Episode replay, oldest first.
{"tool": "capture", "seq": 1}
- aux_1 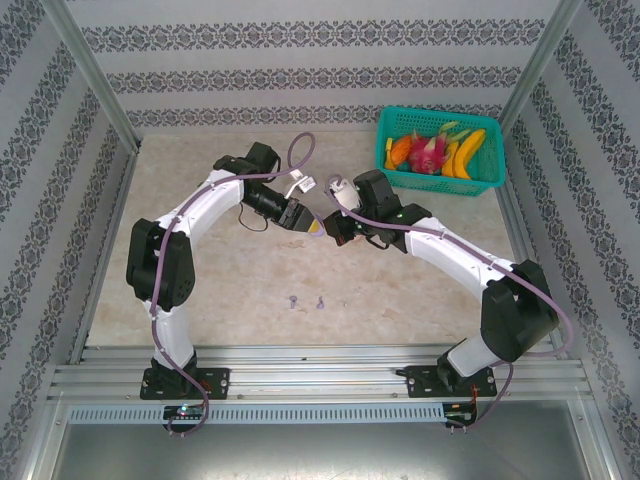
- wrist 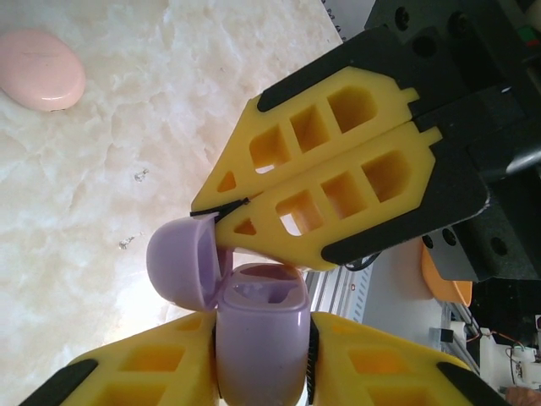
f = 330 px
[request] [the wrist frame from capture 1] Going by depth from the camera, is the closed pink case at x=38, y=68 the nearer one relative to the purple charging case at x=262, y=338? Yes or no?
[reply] no
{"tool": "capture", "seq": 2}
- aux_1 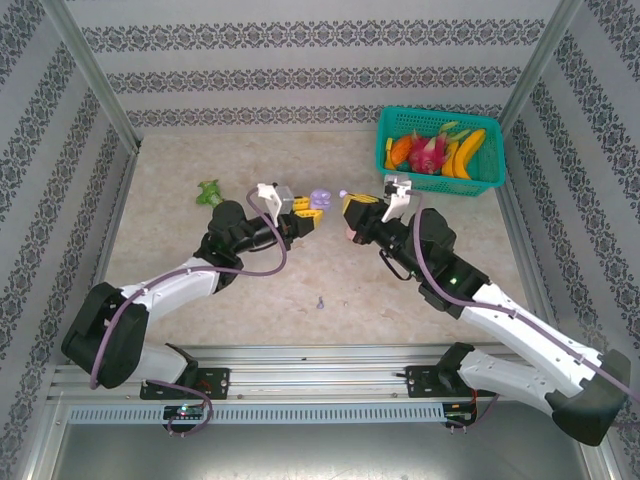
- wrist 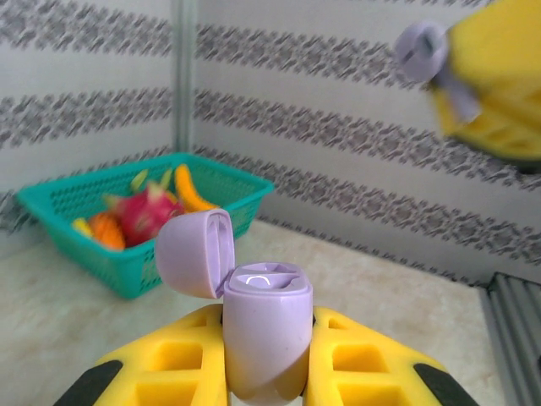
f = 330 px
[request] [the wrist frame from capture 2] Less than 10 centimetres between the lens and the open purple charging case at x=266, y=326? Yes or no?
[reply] yes
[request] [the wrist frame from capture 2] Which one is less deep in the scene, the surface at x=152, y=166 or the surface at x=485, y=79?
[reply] the surface at x=485, y=79
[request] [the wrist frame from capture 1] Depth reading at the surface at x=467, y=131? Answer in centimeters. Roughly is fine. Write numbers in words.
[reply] seven centimetres
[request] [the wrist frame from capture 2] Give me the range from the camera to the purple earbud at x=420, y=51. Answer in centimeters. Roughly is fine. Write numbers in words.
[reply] nine centimetres
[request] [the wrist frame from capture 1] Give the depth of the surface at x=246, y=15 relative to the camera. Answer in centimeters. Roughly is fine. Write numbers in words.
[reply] thirty-eight centimetres
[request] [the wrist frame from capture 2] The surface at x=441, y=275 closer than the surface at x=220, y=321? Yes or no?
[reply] no
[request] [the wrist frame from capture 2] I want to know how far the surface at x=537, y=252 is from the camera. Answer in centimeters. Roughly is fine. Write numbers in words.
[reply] fifty-nine centimetres
